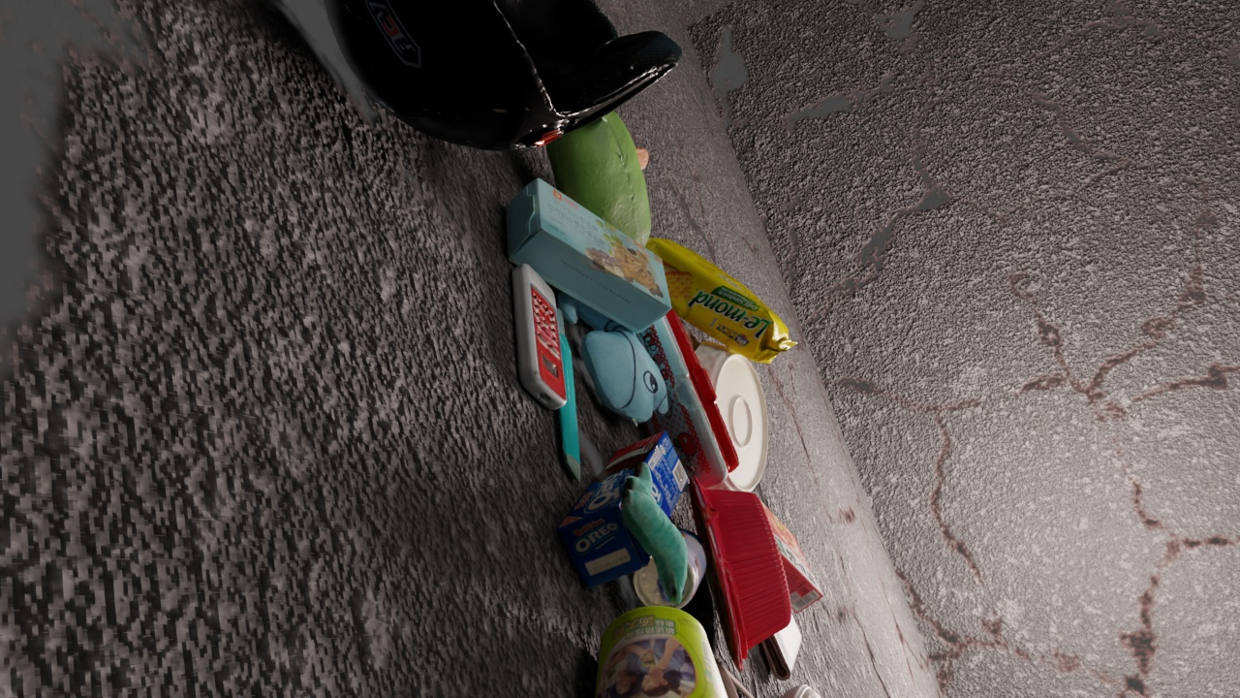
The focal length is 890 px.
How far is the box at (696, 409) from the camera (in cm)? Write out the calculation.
Edge pixels: (654, 323), (710, 486)
Physical size ≈ 18.7 cm
Size in the image = √((710 − 654)² + (486 − 323)²) = 172 px
Depth = focal length × physical size ÷ size in the image = 890 × 18.7 ÷ 172 = 96.8 cm
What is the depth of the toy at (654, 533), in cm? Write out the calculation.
Edge pixels: (628, 477), (684, 593)
Physical size ≈ 9.7 cm
Size in the image = √((684 − 628)² + (593 − 477)²) = 129 px
Depth = focal length × physical size ÷ size in the image = 890 × 9.7 ÷ 129 = 66.9 cm
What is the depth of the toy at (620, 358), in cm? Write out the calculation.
Edge pixels: (561, 293), (638, 424)
Physical size ≈ 15.3 cm
Size in the image = √((638 − 561)² + (424 − 293)²) = 152 px
Depth = focal length × physical size ÷ size in the image = 890 × 15.3 ÷ 152 = 89.6 cm
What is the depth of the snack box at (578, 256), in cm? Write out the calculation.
Edge pixels: (506, 207), (666, 312)
Physical size ≈ 18.6 cm
Size in the image = √((666 − 506)² + (312 − 207)²) = 191 px
Depth = focal length × physical size ÷ size in the image = 890 × 18.6 ÷ 191 = 86.7 cm
